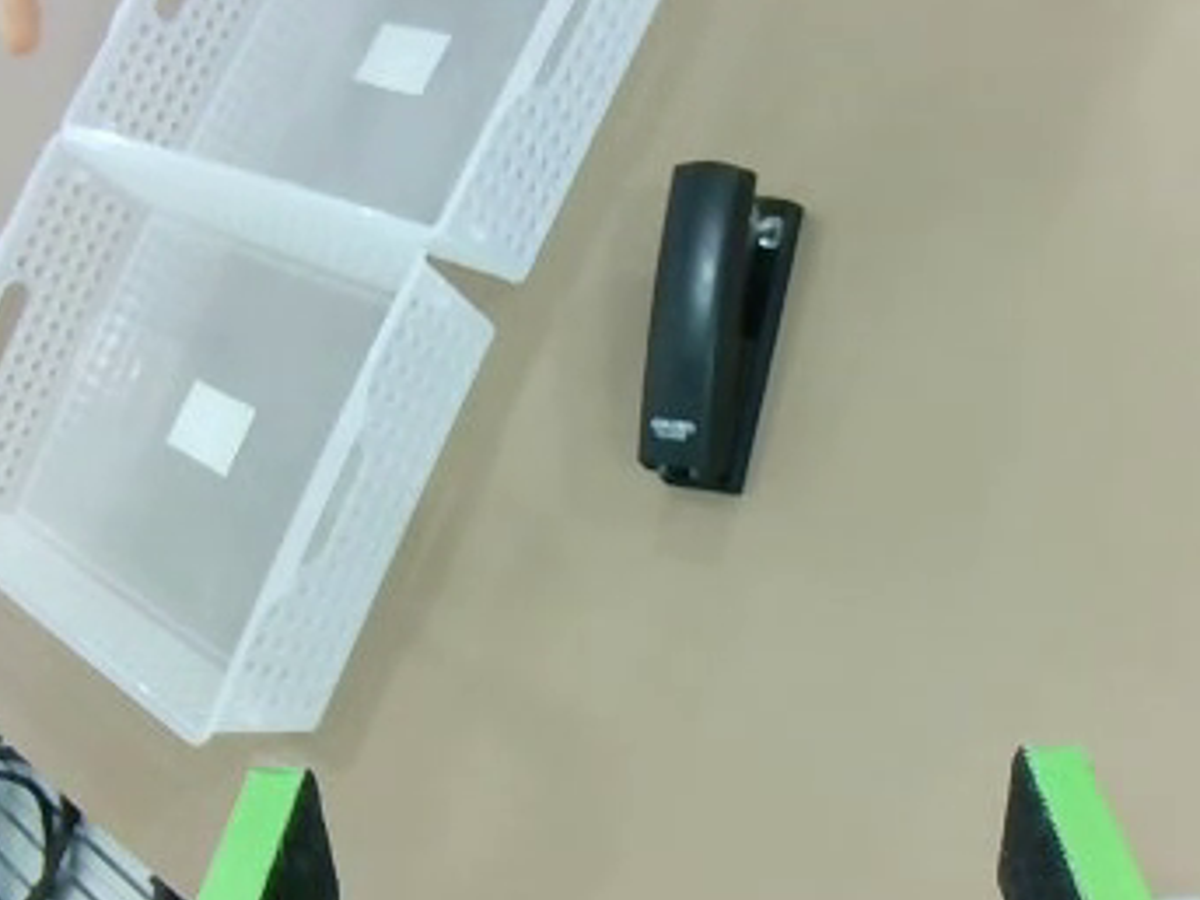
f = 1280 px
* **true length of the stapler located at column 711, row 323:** 4.5 inches.
